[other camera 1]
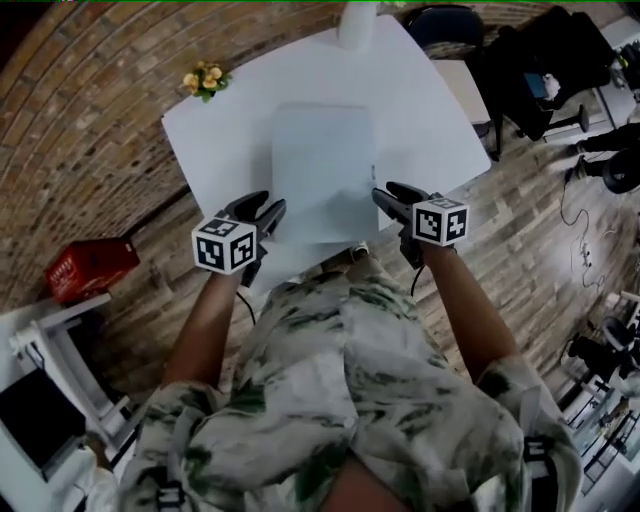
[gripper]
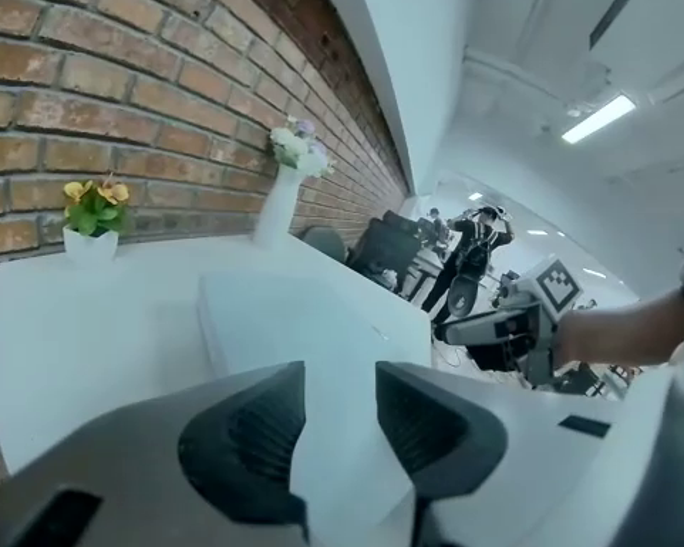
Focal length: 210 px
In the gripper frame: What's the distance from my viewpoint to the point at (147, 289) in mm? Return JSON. {"result_mm": 269}
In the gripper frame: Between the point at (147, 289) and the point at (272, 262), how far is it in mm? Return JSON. {"result_mm": 307}
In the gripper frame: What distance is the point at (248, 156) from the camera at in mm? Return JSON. {"result_mm": 480}
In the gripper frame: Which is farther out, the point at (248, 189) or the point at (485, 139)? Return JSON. {"result": "point at (485, 139)"}
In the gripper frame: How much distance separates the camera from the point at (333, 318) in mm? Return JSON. {"result_mm": 351}
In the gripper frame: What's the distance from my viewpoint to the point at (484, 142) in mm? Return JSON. {"result_mm": 2723}
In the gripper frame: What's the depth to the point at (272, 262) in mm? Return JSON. {"result_mm": 545}
